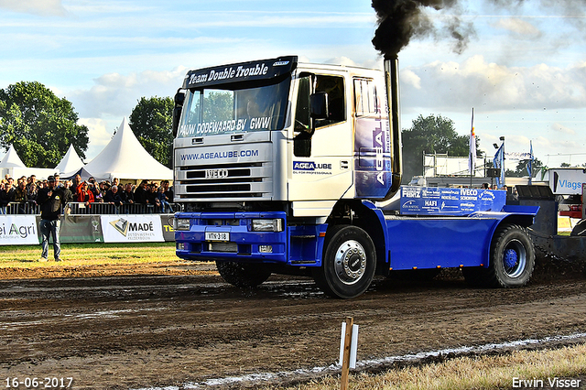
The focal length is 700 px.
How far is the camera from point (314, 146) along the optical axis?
32.4 feet

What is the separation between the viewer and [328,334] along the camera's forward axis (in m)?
7.65

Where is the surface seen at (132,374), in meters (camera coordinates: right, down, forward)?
(-1.35, 1.51, 5.84)

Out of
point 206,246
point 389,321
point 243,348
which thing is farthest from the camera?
point 206,246

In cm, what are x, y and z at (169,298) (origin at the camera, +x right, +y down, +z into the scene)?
(-186, 157, 1052)

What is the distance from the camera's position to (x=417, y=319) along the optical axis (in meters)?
8.71

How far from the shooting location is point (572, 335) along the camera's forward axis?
7816 mm

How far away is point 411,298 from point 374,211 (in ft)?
4.90

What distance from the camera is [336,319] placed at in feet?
28.4

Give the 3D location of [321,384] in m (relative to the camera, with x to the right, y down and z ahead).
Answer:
(0.23, 1.50, 5.48)

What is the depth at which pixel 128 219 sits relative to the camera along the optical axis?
22.1 m

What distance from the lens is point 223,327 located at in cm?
804

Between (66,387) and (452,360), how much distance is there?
337 centimetres

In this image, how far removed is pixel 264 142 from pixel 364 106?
1.74 m

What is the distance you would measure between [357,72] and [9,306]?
6038 millimetres

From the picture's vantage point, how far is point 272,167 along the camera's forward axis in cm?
963

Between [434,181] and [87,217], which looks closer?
[434,181]

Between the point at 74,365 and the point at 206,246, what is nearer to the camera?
the point at 74,365

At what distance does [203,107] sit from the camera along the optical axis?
34.7 feet

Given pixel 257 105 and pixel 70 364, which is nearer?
pixel 70 364

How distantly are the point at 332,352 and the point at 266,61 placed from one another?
479 cm

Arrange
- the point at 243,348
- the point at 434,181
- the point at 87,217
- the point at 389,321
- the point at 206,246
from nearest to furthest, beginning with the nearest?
the point at 243,348 → the point at 389,321 → the point at 206,246 → the point at 434,181 → the point at 87,217

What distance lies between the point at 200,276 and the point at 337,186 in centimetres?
522
